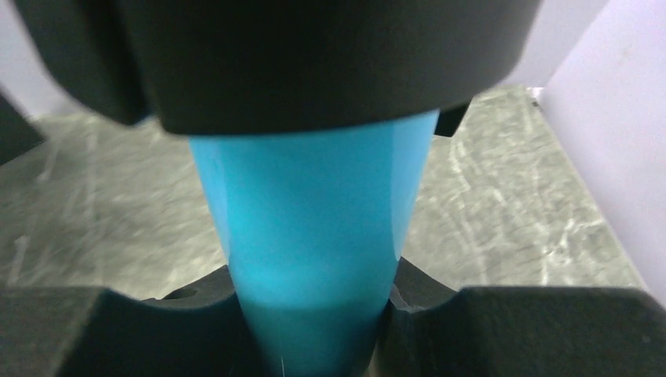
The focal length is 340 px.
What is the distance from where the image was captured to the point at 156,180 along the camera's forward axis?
366 mm

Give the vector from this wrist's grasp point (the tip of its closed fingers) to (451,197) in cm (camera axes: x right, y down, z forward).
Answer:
(13.3, -0.7, 23.4)

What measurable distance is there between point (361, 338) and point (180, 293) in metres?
0.043

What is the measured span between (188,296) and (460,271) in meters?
0.315

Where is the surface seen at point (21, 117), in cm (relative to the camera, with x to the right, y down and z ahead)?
(-29.9, -6.5, 31.7)

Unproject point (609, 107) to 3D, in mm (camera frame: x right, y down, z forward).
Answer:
(324, -94, 403)

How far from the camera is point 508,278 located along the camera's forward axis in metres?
0.339

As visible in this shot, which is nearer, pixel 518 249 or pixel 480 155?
pixel 518 249

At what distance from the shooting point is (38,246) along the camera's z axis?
32.0cm

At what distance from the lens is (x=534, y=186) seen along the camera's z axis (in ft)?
1.309

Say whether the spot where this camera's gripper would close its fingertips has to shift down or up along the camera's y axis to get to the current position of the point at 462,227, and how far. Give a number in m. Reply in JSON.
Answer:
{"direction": "down", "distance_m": 0.025}

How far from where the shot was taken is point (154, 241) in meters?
0.332

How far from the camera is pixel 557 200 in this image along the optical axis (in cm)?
39.1

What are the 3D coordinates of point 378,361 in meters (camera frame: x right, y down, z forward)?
(0.010, 0.042, 0.082)

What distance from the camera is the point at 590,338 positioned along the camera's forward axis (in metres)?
0.030

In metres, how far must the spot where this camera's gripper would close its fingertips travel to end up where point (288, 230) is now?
0.095

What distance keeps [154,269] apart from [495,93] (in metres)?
0.471

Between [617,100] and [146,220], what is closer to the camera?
[146,220]

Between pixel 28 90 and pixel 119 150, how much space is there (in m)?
0.119

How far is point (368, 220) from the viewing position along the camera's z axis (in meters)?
0.057

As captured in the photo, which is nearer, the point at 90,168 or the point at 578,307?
the point at 578,307

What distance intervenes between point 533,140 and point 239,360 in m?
0.463

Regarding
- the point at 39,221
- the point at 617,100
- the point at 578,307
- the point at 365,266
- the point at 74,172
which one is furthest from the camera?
the point at 617,100

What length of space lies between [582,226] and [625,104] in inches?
5.86

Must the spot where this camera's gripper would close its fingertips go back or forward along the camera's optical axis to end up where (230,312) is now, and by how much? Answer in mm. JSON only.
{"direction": "back", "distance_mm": 83}

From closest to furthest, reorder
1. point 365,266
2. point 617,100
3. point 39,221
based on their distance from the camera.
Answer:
point 365,266
point 39,221
point 617,100

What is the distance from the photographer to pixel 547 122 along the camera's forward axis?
0.496 metres
